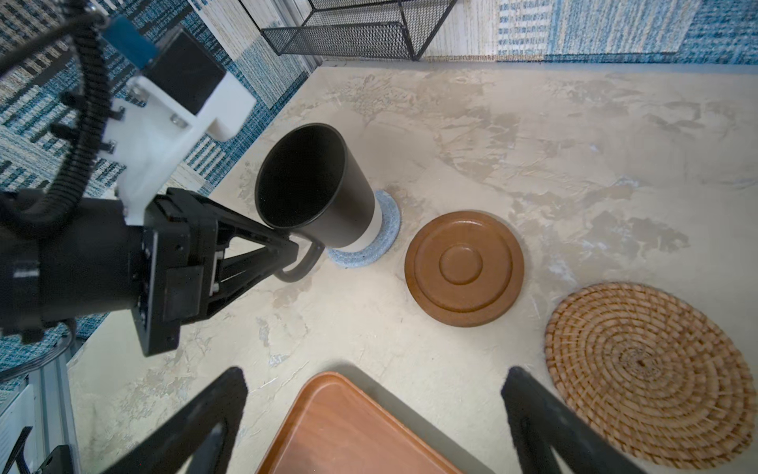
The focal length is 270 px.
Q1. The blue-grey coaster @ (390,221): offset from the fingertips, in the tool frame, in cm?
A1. Right: 2.2cm, down: 4.3cm, forward: 22.6cm

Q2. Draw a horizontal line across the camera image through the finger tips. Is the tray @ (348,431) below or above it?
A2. Below

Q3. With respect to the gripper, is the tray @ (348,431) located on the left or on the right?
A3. Left

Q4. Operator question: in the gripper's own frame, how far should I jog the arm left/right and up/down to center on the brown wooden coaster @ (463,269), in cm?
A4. Right: 8.8cm, down: 5.6cm

